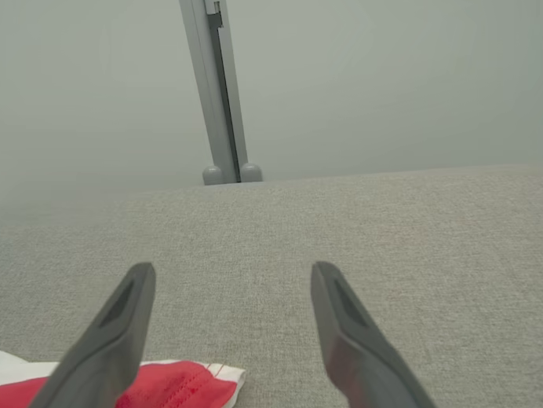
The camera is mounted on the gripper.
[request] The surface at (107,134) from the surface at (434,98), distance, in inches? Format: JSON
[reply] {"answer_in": 22.4}
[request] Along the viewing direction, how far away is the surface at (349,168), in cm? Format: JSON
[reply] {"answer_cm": 72.8}
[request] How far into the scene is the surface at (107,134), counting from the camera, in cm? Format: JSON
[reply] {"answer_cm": 71.4}
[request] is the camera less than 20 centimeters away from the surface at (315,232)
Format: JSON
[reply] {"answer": false}
